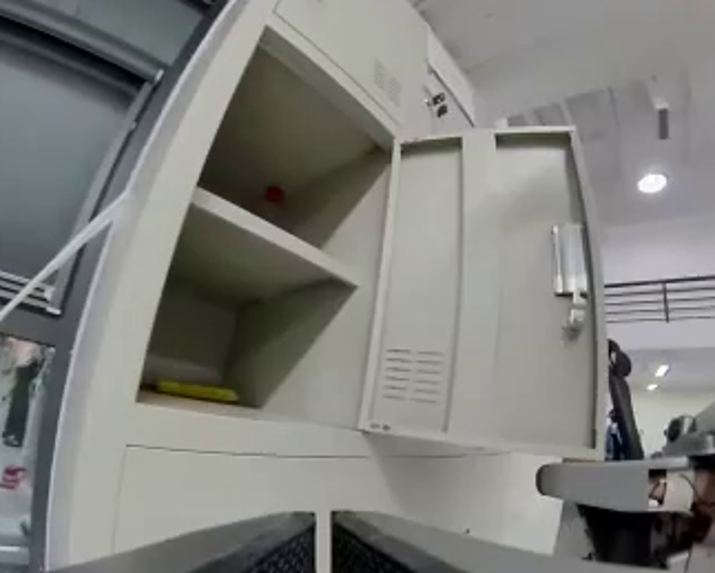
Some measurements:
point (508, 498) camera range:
71.2 cm.
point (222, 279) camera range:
54.1 cm.
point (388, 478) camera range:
37.5 cm.
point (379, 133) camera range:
50.0 cm.
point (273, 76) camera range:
41.4 cm.
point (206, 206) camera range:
32.0 cm.
